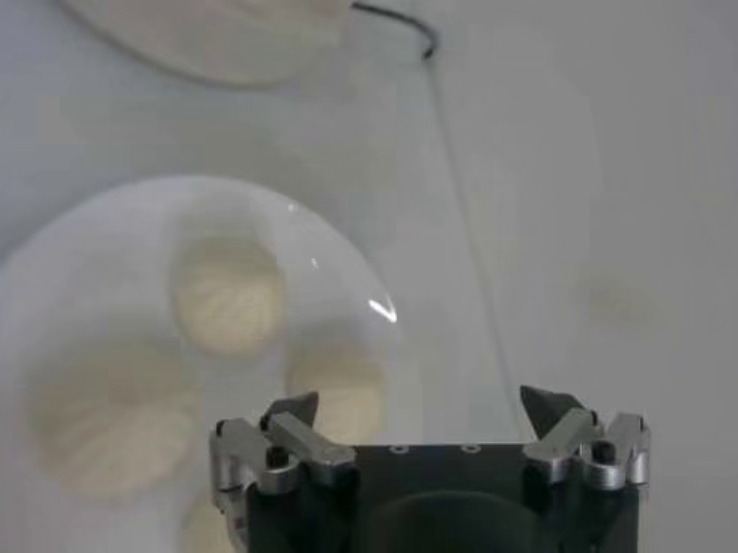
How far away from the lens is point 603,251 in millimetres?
497

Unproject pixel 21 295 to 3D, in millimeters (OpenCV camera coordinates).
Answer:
(-178, 10, 265)

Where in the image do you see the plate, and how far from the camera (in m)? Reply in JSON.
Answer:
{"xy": [38, 284], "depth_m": 0.271}

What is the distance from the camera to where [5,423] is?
0.25m

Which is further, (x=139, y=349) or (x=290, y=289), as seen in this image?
(x=290, y=289)

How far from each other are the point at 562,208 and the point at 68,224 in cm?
45.2

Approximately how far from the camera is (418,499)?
13.6 cm

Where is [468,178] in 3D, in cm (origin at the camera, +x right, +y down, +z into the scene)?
(11.6, -11.4, 57.3)

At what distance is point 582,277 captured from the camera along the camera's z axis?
51.2 centimetres

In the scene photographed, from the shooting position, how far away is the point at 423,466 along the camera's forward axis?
0.15 meters

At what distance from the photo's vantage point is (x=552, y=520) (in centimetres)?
12.9

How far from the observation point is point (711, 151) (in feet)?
1.40

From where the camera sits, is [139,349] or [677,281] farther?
[677,281]

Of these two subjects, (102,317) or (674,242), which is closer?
(102,317)

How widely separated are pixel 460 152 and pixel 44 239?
0.43 m

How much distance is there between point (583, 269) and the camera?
51.1cm

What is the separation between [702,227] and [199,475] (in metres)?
0.46

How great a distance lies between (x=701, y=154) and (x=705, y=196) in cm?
3.9
